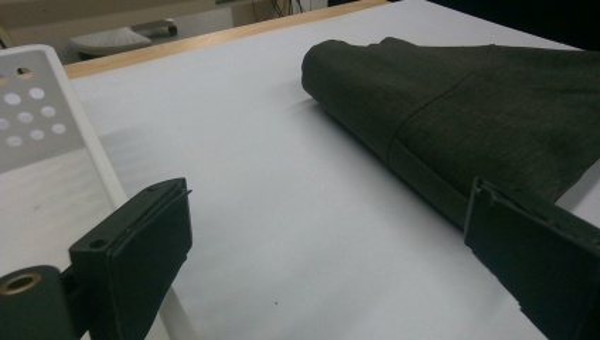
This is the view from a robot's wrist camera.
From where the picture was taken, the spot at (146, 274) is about 7cm away.
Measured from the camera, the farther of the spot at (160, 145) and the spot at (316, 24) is the spot at (316, 24).
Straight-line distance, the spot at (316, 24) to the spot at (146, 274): 50cm.
